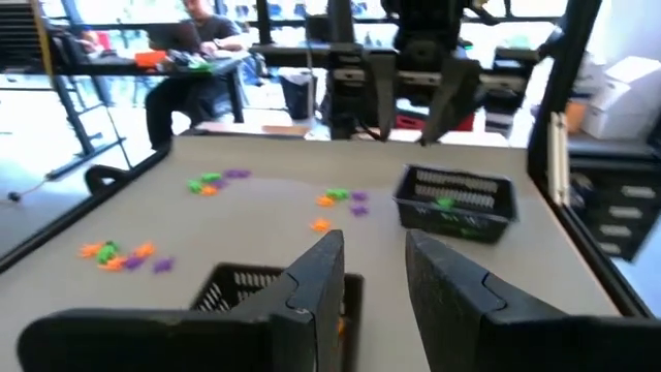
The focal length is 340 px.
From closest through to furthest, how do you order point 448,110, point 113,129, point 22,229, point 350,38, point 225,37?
point 448,110
point 350,38
point 22,229
point 225,37
point 113,129

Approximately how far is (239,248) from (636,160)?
0.691 meters

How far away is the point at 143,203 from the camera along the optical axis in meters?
0.542

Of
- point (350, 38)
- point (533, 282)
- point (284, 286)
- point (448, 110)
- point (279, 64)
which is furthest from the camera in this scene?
point (279, 64)

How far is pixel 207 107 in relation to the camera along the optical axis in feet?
7.567

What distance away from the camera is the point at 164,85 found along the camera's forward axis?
2.246 meters

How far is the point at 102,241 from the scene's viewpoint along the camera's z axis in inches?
18.17

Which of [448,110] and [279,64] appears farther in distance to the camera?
[279,64]

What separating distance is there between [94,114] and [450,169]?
10.741 feet

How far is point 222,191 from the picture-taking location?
22.32 inches

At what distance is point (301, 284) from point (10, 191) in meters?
2.904

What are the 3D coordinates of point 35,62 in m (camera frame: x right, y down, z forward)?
(-1.621, -0.688, 1.803)

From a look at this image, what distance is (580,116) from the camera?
2.589 meters

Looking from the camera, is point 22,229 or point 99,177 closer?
point 99,177

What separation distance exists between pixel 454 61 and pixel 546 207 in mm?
350

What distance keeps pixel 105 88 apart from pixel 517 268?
3.258m

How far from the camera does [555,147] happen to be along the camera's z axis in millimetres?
539

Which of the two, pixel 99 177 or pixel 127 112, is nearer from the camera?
pixel 99 177

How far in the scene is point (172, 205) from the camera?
21.08 inches

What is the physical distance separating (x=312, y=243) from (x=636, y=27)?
10.055 ft

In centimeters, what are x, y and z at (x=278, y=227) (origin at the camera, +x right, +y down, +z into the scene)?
(-7.9, 5.6, 48.1)

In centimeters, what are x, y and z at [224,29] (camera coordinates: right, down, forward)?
(-77.7, -113.8, 237.1)

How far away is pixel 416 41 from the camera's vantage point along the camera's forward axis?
0.973 ft
